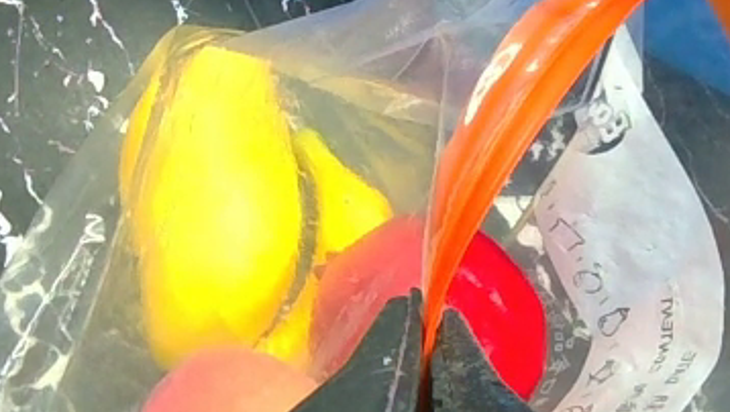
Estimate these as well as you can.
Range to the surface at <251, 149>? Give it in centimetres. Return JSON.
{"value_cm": 29.6}
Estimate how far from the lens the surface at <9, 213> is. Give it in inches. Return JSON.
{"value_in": 13.3}
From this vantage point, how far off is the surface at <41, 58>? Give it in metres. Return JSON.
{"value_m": 0.359}
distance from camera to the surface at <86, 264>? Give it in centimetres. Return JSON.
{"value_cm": 33.0}
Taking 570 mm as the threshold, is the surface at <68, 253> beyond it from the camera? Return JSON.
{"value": false}
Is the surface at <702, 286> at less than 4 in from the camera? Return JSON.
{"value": false}
